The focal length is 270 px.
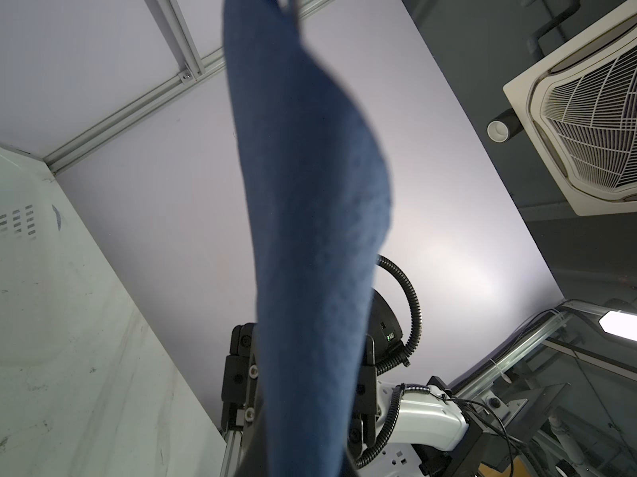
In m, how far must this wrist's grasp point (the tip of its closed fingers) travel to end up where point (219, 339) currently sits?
0.643

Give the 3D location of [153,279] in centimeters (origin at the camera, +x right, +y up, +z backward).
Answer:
(-40.3, -9.3, -62.9)

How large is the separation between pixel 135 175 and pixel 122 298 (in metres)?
0.277

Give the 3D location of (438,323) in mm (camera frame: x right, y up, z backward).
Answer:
(321, -214, -755)

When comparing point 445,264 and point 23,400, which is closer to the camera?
point 23,400

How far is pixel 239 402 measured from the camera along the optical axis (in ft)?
0.589

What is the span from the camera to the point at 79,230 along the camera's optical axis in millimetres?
522

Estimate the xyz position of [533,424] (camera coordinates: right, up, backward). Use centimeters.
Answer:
(45.3, -37.1, -61.2)

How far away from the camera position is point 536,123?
1.794 metres

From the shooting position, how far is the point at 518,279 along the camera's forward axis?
78.8 cm

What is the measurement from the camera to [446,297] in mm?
756

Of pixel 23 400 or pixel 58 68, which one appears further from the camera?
pixel 58 68

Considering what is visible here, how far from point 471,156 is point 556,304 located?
46.1cm

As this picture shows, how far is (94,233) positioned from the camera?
602mm

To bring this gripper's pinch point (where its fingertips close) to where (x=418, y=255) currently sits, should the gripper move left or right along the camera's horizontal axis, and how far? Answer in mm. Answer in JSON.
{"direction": "right", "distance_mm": 270}

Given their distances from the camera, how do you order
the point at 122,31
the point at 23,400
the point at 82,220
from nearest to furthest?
the point at 23,400 → the point at 122,31 → the point at 82,220

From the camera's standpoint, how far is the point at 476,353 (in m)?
0.775

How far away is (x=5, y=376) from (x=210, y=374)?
1.407 feet

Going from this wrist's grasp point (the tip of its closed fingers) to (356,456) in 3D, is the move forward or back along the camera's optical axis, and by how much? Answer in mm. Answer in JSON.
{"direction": "back", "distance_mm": 32}

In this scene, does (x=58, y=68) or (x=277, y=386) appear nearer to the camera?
(x=277, y=386)

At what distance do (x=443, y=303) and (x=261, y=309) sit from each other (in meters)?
0.783

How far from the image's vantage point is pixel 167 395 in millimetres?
499

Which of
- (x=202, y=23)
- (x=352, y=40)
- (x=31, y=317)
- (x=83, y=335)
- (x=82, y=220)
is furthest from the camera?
(x=352, y=40)

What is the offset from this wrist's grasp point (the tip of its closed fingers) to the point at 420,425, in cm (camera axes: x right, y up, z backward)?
(12.9, -16.1, -24.1)

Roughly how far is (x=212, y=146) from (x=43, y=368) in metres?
0.503

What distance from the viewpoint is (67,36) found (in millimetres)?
392

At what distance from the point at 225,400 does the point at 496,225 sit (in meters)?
0.817
